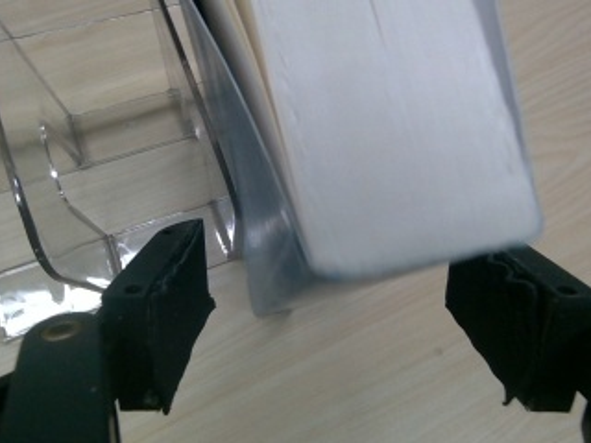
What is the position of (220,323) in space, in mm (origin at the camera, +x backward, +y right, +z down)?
(-270, -51, 69)

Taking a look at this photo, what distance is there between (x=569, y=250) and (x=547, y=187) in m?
0.06

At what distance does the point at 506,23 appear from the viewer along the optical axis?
38.2cm

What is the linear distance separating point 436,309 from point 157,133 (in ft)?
0.80

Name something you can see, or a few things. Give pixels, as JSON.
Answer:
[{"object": "clear acrylic holder", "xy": [63, 185]}, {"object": "book", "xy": [396, 130]}]

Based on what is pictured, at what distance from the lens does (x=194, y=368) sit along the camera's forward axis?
26.0cm

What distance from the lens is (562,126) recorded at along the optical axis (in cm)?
36.4

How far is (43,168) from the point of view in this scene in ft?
0.61

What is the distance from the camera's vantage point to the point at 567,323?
0.07 metres

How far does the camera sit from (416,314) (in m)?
0.30

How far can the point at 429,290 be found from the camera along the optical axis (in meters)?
0.30

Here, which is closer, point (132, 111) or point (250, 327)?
point (250, 327)

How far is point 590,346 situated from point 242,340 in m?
0.23

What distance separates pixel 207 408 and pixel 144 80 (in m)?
0.24

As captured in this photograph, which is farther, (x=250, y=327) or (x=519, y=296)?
(x=250, y=327)

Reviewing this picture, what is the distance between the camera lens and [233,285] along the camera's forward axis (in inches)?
10.95

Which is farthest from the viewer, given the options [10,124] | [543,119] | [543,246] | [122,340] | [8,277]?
[543,119]

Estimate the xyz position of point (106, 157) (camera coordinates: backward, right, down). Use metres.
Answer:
(-0.283, -0.136, -0.046)
